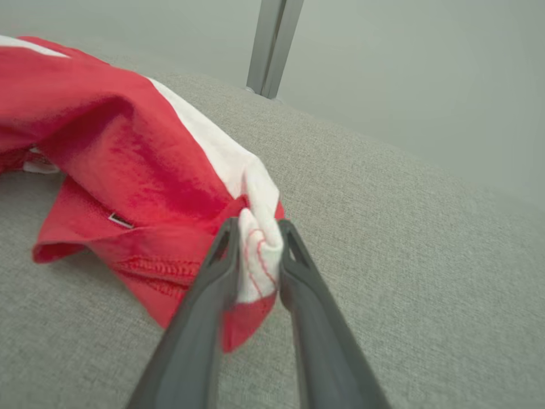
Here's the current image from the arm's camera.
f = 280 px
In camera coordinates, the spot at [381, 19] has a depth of 0.498 metres.
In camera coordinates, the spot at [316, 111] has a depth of 0.629 metres.
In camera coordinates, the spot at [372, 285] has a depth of 0.181 metres.
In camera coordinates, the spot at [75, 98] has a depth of 0.111 metres.
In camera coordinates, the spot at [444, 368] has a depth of 0.160 metres.
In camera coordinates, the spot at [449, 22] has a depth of 0.477 metres.
